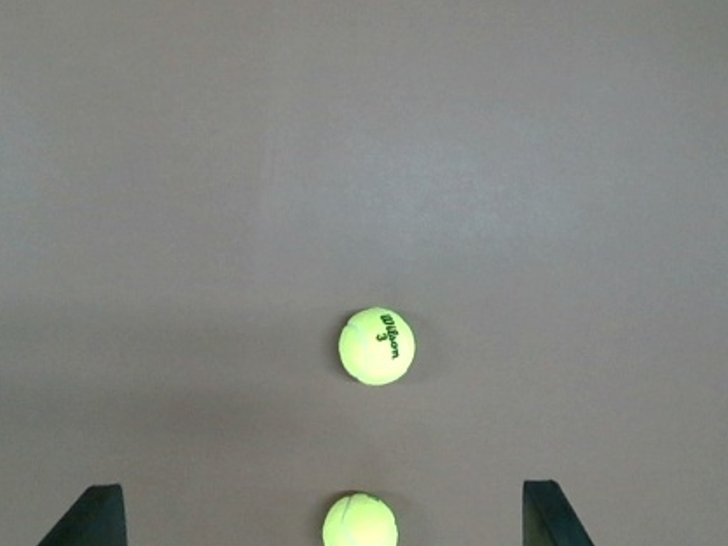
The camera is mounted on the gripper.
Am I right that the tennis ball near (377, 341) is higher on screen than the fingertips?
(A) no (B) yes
B
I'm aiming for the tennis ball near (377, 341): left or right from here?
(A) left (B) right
B
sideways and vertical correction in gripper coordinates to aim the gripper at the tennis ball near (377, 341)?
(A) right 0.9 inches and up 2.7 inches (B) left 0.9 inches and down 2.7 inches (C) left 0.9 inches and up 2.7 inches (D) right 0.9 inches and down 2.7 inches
D
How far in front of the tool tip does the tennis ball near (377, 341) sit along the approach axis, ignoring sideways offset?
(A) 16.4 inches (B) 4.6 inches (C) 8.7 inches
A
